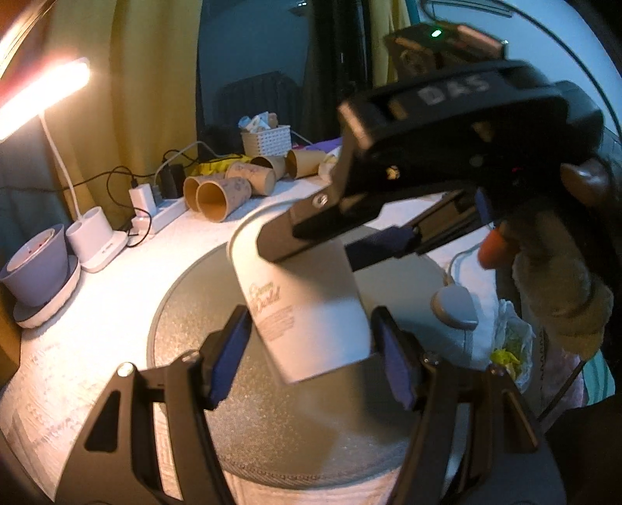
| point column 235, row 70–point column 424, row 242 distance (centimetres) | 77.4 |
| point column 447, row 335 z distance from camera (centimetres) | 17.0 |
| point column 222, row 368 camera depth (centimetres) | 7.7 |
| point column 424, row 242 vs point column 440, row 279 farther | point column 440, row 279 |
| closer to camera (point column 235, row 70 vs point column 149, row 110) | point column 149, row 110 |
